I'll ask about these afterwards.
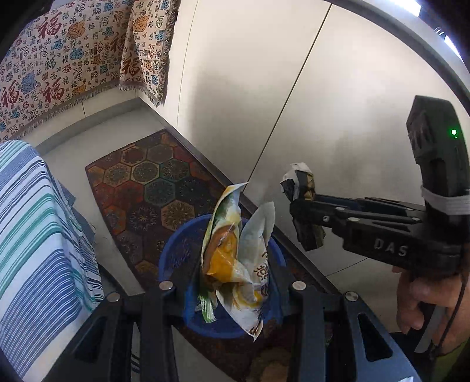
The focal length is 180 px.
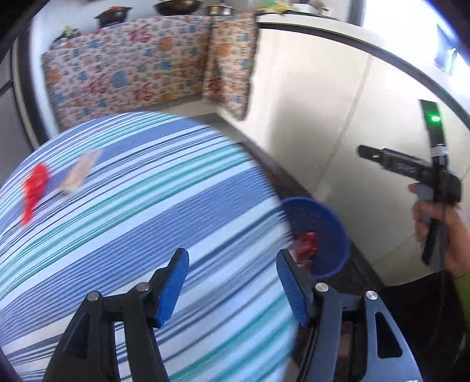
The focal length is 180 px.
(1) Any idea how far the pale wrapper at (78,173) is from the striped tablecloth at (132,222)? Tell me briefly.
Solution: It's about 16.2 cm.
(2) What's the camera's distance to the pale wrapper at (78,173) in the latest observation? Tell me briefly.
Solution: Roughly 21.2 cm.
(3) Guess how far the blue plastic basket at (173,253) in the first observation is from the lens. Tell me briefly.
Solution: Close to 32.9 cm.
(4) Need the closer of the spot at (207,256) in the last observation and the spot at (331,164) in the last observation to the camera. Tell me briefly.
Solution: The spot at (207,256) in the last observation is nearer.
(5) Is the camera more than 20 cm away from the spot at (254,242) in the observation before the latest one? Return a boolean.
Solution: false
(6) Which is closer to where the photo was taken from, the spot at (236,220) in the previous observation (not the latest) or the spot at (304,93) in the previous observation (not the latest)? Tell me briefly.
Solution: The spot at (236,220) in the previous observation (not the latest) is in front.
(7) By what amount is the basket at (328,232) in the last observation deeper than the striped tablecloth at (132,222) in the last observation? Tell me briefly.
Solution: Around 32.3 cm deeper.
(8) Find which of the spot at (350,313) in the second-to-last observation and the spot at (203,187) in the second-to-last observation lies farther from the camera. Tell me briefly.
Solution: The more distant is the spot at (203,187) in the second-to-last observation.
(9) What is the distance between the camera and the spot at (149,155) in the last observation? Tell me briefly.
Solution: The depth is 25.1 cm.
